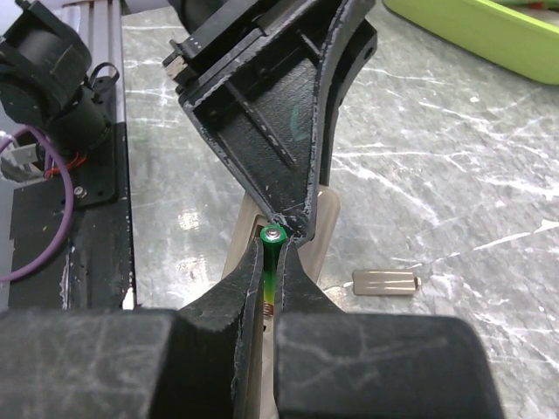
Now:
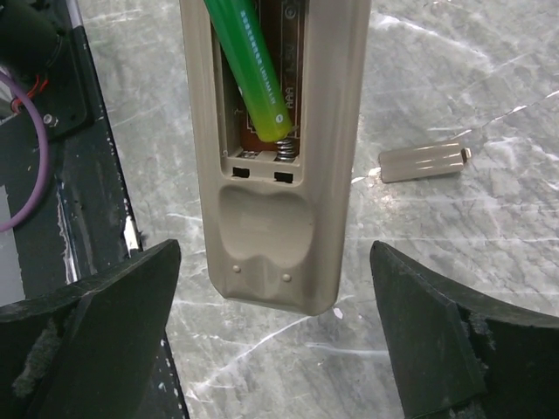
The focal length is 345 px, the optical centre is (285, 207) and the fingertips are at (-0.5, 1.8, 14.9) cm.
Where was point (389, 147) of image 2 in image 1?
[361, 266]
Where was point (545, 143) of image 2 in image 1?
[472, 283]
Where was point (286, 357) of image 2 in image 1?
out of view
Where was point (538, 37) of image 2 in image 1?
[468, 207]
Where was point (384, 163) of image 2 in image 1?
[356, 279]
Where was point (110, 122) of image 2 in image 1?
[131, 203]
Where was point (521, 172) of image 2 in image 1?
[455, 302]
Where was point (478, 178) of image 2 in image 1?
[425, 302]
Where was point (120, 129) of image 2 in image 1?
[139, 211]
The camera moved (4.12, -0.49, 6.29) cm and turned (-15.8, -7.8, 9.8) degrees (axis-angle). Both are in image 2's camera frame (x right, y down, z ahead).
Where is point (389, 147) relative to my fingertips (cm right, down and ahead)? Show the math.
In image 1: (361, 266)
Lens distortion: small
Corrected for the turn = (361, 266) rotated by (15.8, 7.8, -9.8) degrees = (413, 152)
Parallax in x = 413 - 389 = 24 px
Pixels from centre = 413 - 285 = 128 px
Depth = (focal length * move right - pixels from centre * move ahead) / parallax = (345 * 4.12 - 128 * 6.29) / 24 = (1421.4 - 805.12) / 24 = 616.28 / 24 = 25.7 cm
Right of the camera = (x - centre x) * depth / focal length = (389 - 285) * 25.7 / 345 = 7.7 cm
Down from the camera = (y - centre y) * depth / focal length = (147 - 207) * 25.7 / 345 = -4.5 cm
From the fingertips = (right, down, depth) - fingertips = (7.7, -4.5, 25.7) - (-0.5, 1.8, 14.9) = (8.2, -6.3, 10.8) cm
Would closing now pinch that exact spot? no
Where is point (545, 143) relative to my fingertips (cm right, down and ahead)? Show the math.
In image 1: (472, 283)
Lens distortion: small
Corrected for the turn = (472, 283) rotated by (15.8, 7.8, -9.8) degrees = (539, 150)
Parallax in y = 150 - 143 = 7 px, too small to triangulate
Depth: about 23.6 cm
Right of the camera: about 18.0 cm
Down from the camera: about -4.5 cm
From the fingertips = (right, down, depth) - fingertips = (18.0, -4.5, 23.6) - (-0.5, 1.8, 14.9) = (18.5, -6.3, 8.7) cm
Would closing now pinch that exact spot? no
